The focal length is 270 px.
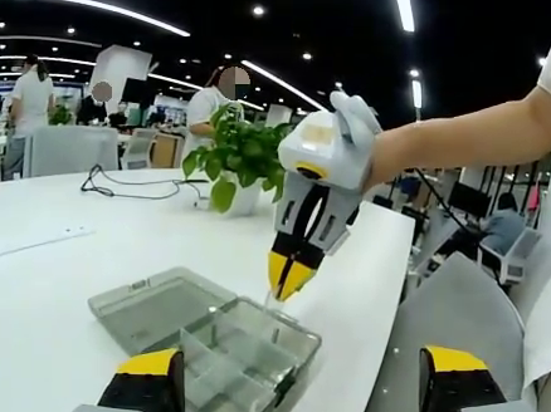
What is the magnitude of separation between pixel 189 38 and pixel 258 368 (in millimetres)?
5249

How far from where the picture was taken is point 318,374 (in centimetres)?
25.8

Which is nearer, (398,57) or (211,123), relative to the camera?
(211,123)

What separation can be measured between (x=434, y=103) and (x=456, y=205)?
2.288 metres

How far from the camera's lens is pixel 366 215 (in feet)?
4.275

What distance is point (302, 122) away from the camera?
0.210 metres

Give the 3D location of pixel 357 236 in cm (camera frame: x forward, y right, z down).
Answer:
(86.1, 27.8, 10.1)

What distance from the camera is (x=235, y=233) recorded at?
0.646 metres

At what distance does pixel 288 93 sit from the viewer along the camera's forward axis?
5.654 metres

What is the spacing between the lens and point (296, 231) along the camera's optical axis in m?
0.261

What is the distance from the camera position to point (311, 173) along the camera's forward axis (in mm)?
213

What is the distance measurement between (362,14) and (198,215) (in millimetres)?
3344

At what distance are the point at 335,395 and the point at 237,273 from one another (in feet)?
0.905

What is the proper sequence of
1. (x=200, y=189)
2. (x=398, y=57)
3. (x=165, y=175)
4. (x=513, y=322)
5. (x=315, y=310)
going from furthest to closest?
(x=398, y=57), (x=165, y=175), (x=200, y=189), (x=315, y=310), (x=513, y=322)

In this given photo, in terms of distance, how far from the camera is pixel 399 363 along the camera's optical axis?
0.924 ft

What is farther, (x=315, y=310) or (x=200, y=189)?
(x=200, y=189)

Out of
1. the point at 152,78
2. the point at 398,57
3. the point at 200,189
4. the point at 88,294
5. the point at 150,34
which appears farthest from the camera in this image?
the point at 152,78

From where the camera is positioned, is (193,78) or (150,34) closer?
(150,34)

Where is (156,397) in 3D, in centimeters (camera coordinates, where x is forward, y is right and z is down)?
(6.4, -4.2, 6.1)

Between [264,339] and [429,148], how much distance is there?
29.3cm

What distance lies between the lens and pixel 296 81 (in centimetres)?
514.3

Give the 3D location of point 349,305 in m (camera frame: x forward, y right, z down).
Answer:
(0.426, 0.127, 0.173)

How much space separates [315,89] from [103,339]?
5807 mm
